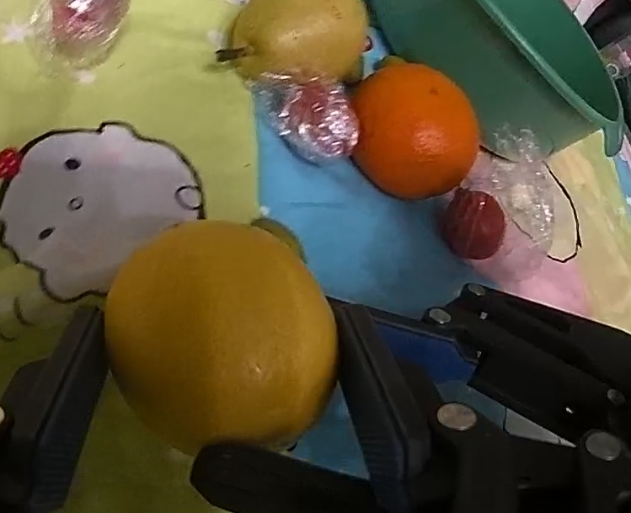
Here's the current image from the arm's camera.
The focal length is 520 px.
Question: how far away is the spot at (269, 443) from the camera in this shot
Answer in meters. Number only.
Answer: 0.101

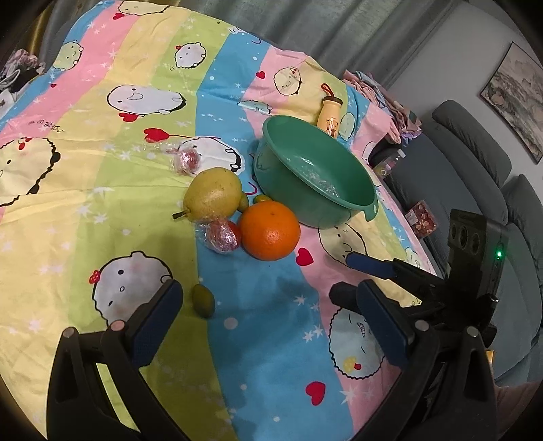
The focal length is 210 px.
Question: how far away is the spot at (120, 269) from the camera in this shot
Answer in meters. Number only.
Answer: 0.137

